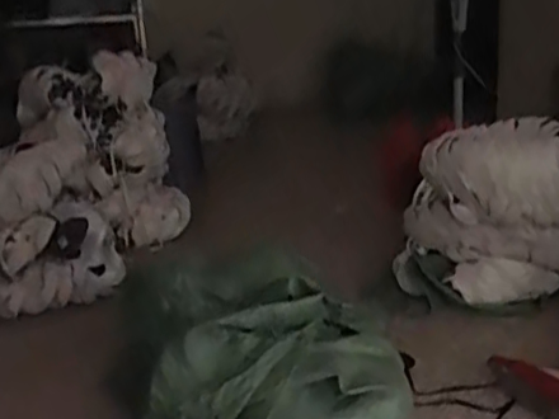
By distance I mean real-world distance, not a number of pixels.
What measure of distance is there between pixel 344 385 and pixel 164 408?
0.277 meters

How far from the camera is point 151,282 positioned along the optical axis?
4.268 feet

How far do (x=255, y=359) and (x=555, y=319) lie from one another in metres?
0.867

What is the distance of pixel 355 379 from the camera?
121.6 cm

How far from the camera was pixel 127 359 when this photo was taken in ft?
4.543

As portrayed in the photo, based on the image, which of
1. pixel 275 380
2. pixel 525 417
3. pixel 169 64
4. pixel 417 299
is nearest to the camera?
pixel 275 380

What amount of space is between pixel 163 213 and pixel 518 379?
0.877 metres

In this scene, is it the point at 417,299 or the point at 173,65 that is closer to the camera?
the point at 417,299

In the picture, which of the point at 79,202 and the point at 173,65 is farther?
the point at 173,65

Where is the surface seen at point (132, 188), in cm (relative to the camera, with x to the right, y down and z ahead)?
(-34.0, -4.9, 179.0)

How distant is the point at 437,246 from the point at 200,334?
2.493 feet

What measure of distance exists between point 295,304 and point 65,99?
25.34 inches

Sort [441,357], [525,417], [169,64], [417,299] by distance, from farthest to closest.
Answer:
[169,64] → [417,299] → [441,357] → [525,417]

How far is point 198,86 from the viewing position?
8.585 ft

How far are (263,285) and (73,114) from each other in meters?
0.562

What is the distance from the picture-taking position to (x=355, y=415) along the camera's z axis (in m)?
1.146

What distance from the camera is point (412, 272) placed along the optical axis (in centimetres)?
173.4

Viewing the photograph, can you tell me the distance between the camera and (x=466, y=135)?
5.646ft

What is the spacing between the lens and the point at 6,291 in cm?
149.2

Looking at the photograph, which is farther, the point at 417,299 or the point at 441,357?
the point at 417,299

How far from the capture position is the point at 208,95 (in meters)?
2.670

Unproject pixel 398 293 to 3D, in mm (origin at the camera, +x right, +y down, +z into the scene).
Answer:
(273, 194, 1756)

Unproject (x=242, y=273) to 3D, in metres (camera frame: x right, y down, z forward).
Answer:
(-0.063, 0.108, 1.292)
